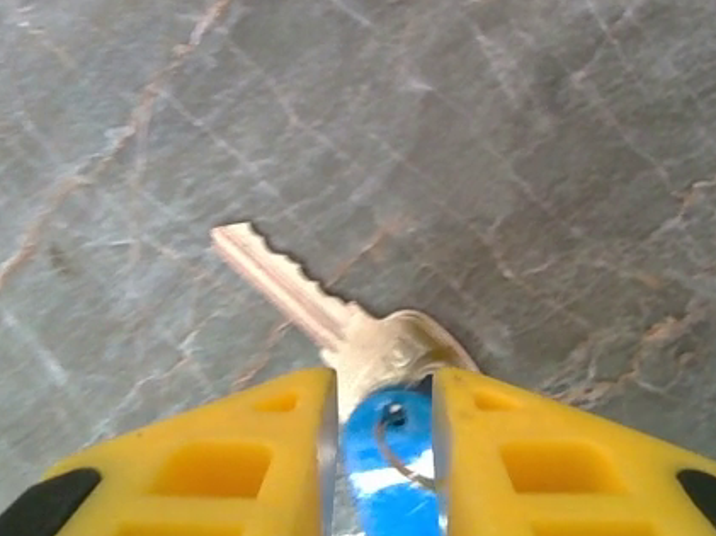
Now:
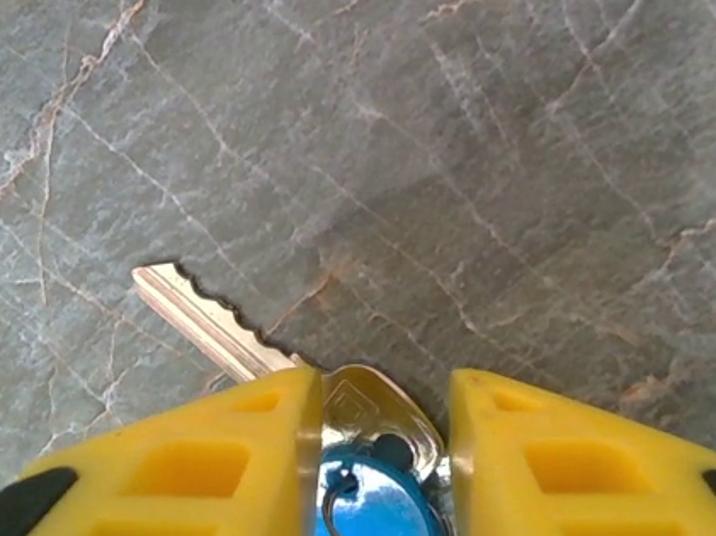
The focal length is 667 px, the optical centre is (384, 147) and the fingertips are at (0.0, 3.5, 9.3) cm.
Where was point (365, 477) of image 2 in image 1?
[414, 412]
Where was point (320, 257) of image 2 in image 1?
[375, 215]
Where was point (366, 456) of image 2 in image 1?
[415, 393]
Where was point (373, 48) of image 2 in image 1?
[422, 31]
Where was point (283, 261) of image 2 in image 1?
[343, 219]
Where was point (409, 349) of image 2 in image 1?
[453, 296]
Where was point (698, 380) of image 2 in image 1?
[713, 320]
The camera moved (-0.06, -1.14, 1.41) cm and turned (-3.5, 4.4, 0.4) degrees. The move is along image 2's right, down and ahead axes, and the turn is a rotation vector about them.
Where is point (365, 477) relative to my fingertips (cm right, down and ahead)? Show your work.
In image 1: (414, 412)
Lens distortion: small
With the camera's turn undone = (414, 412) rotated by (3.5, -4.4, -0.4) degrees = (364, 366)
Disparity in y = 366 − 477 = -111 px
Pixels from centre = 366 − 147 = 219 px
Depth = (focal length × move down − pixels from centre × move ahead) ÷ disparity = (667 × (-1.14) − 219 × 1.41) ÷ (-111) = (-760.38 − 308.79) ÷ (-111) = -1069.17 ÷ (-111) = 9.6 cm
Right of the camera = (x − centre x) × depth ÷ focal length = (365 − 384) × 9.6 ÷ 667 = -0.3 cm
Down from the camera = (y − centre y) × depth ÷ focal length = (477 − 147) × 9.6 ÷ 667 = 4.7 cm
From the fingertips = (right, down, depth) − fingertips = (-0.3, 4.7, 9.6) − (0.0, 3.5, 9.3) = (-0.3, 1.2, 0.3) cm
Would the fingertips close on that exact spot? maybe
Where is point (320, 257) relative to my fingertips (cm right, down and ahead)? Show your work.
In image 1: (375, 215)
Lens distortion: small
With the camera's turn undone = (375, 215) rotated by (3.5, -4.4, -0.4) degrees = (324, 174)
Disparity in y = 174 − 257 = -83 px
Pixels from centre = 174 − 147 = 27 px
Depth = (focal length × move down − pixels from centre × move ahead) ÷ disparity = (667 × (-1.14) − 27 × 1.41) ÷ (-83) = (-760.38 − 38.07) ÷ (-83) = -798.45 ÷ (-83) = 9.6 cm
Right of the camera = (x − centre x) × depth ÷ focal length = (320 − 384) × 9.6 ÷ 667 = -0.9 cm
Down from the camera = (y − centre y) × depth ÷ focal length = (257 − 147) × 9.6 ÷ 667 = 1.6 cm
From the fingertips = (right, down, depth) − fingertips = (-0.9, 1.6, 9.6) − (0.0, 3.5, 9.3) = (-0.9, -1.9, 0.3) cm
Would the fingertips close on that exact spot? maybe
